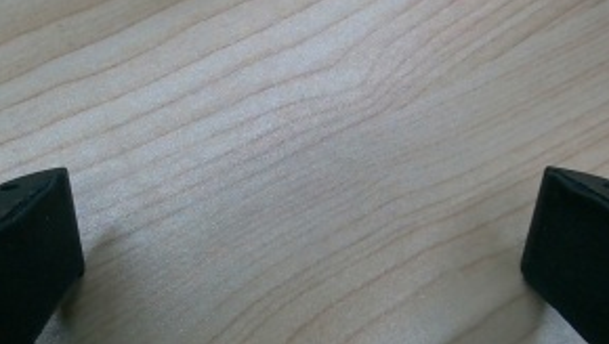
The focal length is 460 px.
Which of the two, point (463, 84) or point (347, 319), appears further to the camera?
point (463, 84)

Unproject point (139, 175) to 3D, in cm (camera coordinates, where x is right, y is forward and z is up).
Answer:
(-3.7, 10.1, -0.1)

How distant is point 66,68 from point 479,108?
103 millimetres

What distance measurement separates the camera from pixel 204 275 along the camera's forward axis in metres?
0.093

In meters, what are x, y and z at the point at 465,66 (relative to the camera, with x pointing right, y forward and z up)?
(0.041, 0.121, 0.027)

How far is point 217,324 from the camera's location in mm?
89

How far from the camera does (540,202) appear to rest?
84 millimetres

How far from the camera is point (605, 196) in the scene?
0.073 meters

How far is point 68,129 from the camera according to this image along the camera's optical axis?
0.104 metres

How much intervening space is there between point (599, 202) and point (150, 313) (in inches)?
3.21

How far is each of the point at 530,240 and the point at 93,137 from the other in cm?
9.6

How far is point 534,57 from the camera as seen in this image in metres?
0.124

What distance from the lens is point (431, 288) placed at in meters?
0.096

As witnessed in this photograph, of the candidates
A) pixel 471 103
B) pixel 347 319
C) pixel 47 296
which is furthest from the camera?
pixel 471 103

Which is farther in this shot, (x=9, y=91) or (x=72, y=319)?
(x=9, y=91)

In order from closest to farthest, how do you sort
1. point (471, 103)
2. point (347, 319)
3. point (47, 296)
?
1. point (47, 296)
2. point (347, 319)
3. point (471, 103)

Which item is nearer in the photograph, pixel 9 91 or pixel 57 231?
pixel 57 231

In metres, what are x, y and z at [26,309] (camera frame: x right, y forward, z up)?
(-0.042, 0.064, -0.021)

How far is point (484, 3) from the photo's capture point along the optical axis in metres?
0.130

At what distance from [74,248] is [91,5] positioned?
72 mm

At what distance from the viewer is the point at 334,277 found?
3.74 inches

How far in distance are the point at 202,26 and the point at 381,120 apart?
2.07 inches

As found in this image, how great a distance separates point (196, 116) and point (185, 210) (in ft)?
0.079
